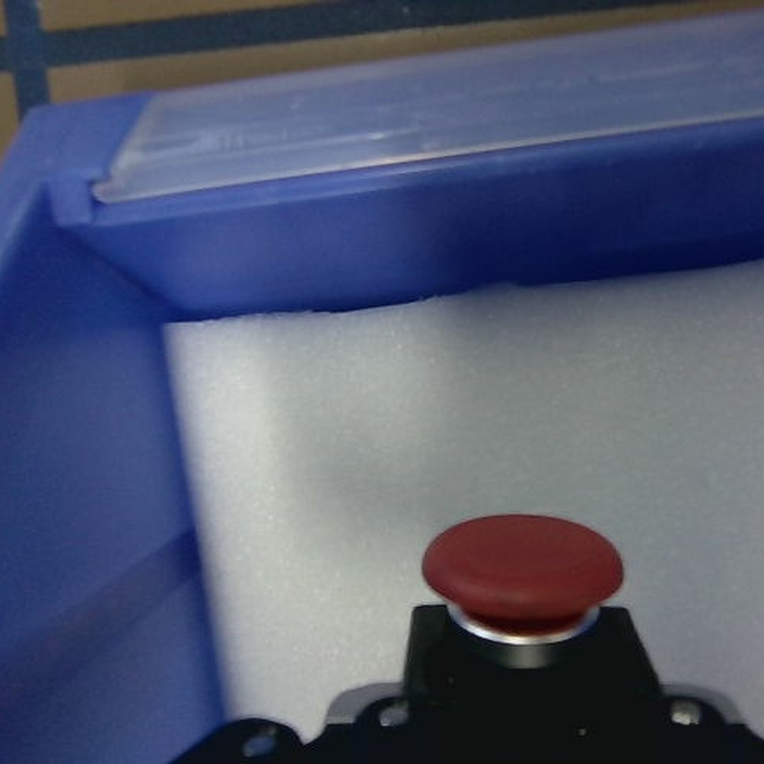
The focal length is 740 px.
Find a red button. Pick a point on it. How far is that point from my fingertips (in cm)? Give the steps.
Where the fingertips would meet: pixel (531, 649), depth ≈ 16.0 cm
Red button: pixel (524, 573), depth ≈ 13.9 cm
Forward = object depth − fingertip depth = 13.9 − 16.0 = -2.1 cm
Right of the fingertips ≈ -0.3 cm
Down from the fingertips ≈ -2.2 cm
Straight-line distance = √(forward² + right² + down²) = √((-2.1)² + (-0.3)² + (-2.2)²) = 3.1 cm
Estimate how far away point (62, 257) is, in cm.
14.9
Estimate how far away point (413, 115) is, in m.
0.153
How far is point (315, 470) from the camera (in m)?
0.186
